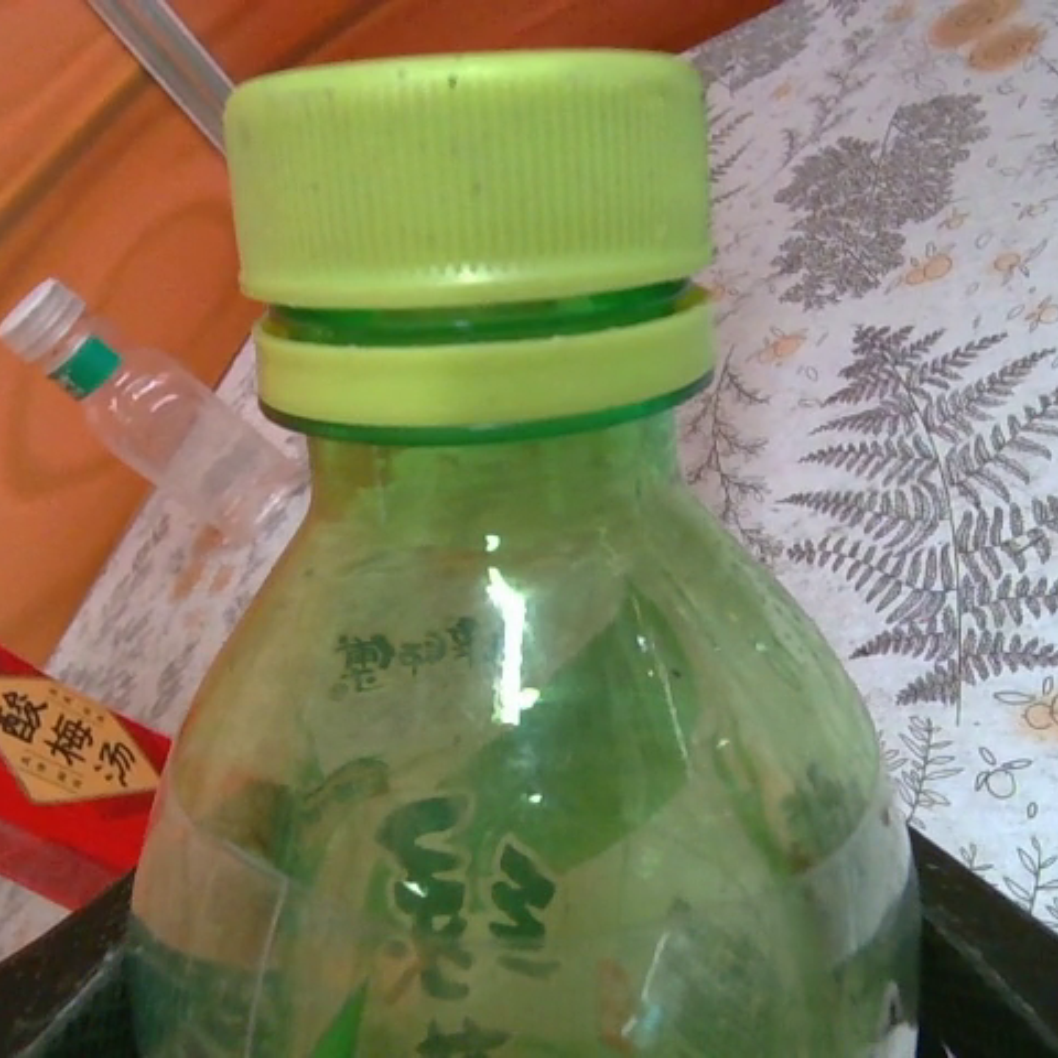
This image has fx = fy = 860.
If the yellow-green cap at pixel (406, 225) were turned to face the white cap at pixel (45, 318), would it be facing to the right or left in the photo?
left
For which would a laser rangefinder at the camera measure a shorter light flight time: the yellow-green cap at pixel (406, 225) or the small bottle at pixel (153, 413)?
the yellow-green cap
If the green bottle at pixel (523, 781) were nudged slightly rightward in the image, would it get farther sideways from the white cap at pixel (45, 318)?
yes
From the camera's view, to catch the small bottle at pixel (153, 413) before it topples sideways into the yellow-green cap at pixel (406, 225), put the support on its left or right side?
right
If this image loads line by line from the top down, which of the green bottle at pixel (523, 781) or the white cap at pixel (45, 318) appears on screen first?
the white cap
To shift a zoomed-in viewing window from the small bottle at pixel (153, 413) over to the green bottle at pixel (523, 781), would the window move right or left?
right
